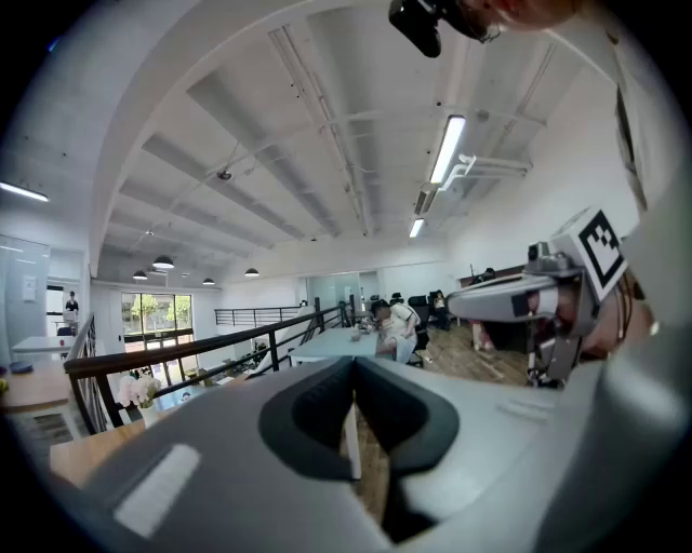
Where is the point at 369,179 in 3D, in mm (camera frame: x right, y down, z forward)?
(409, -1970, 3053)

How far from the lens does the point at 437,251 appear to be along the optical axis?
547.2 centimetres

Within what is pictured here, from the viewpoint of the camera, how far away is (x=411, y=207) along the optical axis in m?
4.20

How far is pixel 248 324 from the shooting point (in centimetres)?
652.0

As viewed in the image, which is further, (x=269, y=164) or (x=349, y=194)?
(x=349, y=194)

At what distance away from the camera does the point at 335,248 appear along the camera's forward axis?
6.13 meters

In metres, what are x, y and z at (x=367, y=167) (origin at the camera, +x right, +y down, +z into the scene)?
(0.332, -2.013, 2.712)

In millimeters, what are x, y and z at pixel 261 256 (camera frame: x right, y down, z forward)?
(-3848, -840, 6606)

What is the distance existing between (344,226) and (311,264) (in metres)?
1.93

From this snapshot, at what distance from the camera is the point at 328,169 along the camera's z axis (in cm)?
281.5

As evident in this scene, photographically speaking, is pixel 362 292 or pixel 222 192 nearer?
pixel 222 192

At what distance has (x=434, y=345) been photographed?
3141 mm

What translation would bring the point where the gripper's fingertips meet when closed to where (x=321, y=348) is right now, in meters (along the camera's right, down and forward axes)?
(-0.282, 0.671, 1.422)

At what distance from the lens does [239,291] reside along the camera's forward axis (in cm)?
667.8

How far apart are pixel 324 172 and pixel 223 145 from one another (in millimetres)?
1899

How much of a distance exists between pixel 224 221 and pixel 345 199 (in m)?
3.78

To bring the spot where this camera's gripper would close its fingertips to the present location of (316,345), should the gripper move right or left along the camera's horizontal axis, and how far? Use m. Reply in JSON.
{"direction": "left", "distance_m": 0.361}

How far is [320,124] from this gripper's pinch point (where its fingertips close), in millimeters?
2496

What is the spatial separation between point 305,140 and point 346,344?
2.95 m

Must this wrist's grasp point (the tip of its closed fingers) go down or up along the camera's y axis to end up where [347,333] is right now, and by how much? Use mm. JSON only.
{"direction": "down", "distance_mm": 724}

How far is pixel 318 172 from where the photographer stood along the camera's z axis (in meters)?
2.90

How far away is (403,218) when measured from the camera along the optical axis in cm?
486.2

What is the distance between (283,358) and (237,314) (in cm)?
678.9

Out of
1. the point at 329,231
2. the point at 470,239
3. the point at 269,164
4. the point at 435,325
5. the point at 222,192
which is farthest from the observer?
the point at 329,231

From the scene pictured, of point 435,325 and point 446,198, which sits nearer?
point 446,198

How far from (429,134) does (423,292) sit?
474.3 centimetres

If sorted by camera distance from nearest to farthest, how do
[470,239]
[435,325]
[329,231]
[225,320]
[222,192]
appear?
[222,192] < [470,239] < [435,325] < [329,231] < [225,320]
